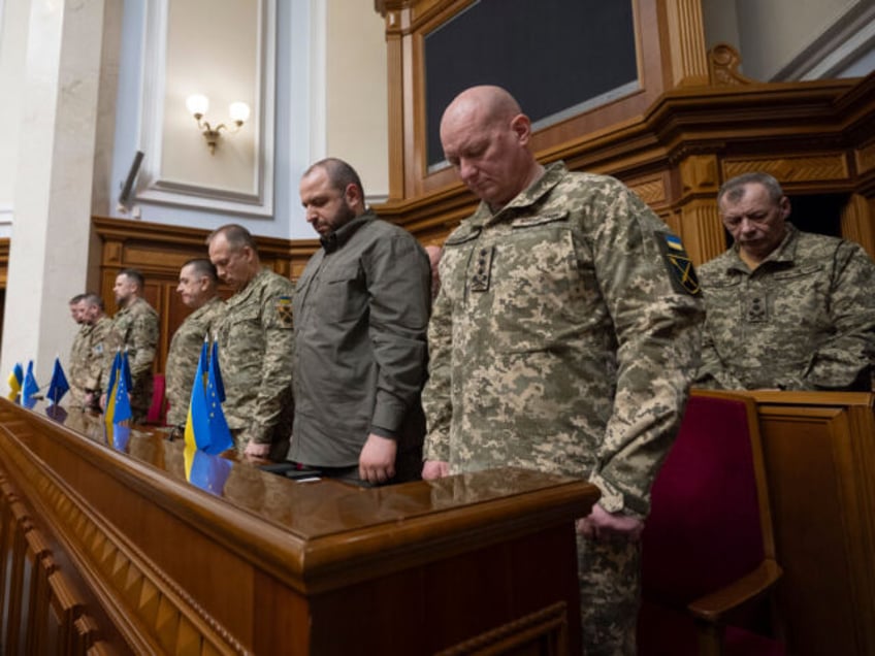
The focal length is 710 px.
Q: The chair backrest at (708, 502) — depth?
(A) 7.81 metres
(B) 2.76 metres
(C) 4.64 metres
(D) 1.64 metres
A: D
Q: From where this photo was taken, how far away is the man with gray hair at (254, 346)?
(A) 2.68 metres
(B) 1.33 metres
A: A
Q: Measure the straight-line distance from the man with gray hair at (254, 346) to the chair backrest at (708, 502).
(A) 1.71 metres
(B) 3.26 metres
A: A
